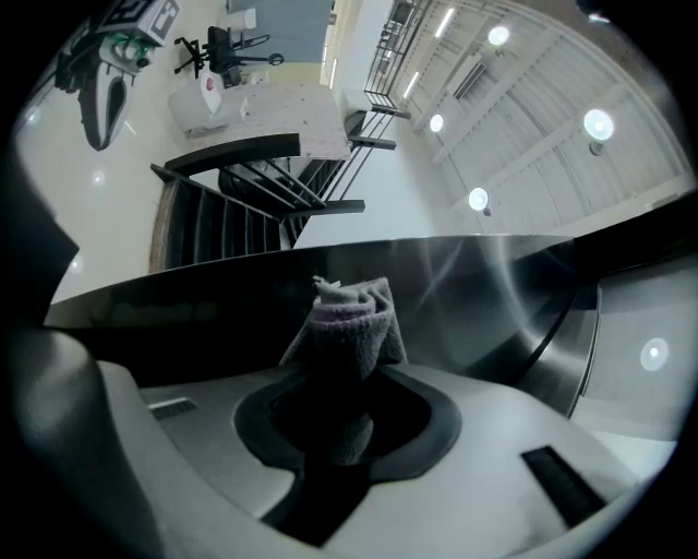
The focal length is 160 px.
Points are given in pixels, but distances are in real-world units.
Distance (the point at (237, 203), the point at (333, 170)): 1.85 m
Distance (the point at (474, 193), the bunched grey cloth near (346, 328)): 4.72 m
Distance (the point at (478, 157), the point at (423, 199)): 2.06 m
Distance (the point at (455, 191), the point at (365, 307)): 5.72 m
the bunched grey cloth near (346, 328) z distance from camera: 0.06 m
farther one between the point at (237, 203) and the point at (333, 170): the point at (333, 170)
